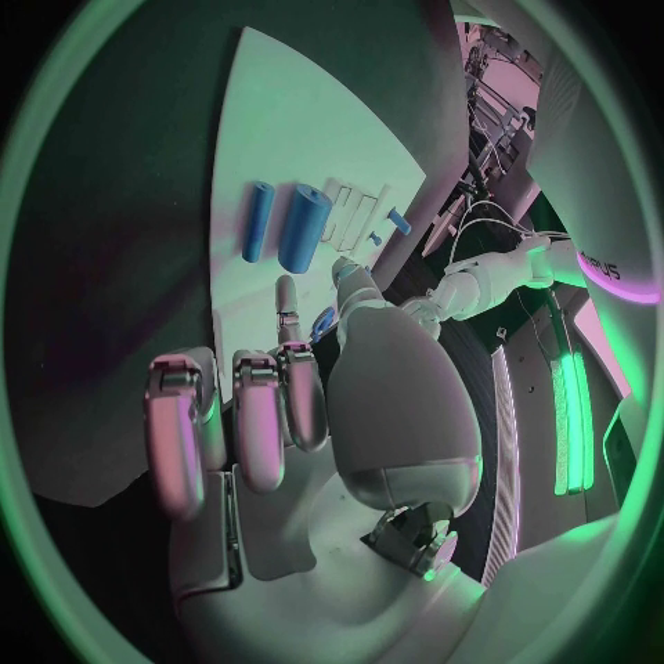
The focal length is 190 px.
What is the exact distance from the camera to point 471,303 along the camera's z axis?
1.150 feet

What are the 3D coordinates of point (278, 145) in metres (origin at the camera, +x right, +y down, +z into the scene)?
(-0.033, -0.100, 0.099)

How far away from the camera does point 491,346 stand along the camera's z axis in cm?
239.5

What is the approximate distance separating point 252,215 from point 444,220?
197.2cm

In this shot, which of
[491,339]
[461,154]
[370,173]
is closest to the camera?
[370,173]

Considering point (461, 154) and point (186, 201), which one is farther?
point (461, 154)

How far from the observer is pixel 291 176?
0.124m

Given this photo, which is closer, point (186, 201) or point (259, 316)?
point (186, 201)

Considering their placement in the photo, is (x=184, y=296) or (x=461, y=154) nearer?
(x=184, y=296)

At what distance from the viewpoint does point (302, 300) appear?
0.929 feet

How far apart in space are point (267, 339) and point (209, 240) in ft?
0.587

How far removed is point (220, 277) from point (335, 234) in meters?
0.126

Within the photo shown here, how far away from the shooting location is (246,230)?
124 millimetres

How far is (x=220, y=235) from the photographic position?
0.376ft

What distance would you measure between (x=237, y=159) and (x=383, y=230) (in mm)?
287

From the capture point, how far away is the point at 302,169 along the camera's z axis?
0.126 metres

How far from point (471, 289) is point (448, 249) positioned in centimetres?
233.9

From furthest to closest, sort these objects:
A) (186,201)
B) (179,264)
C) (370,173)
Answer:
(370,173) > (179,264) > (186,201)

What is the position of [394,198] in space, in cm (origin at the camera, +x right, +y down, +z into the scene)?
(11.0, -17.4, 26.3)

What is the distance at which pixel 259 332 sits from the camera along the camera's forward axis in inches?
9.64

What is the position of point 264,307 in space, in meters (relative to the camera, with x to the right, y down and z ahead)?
(-0.076, -0.023, 0.218)

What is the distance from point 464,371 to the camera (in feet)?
5.496

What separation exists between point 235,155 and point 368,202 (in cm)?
15.0
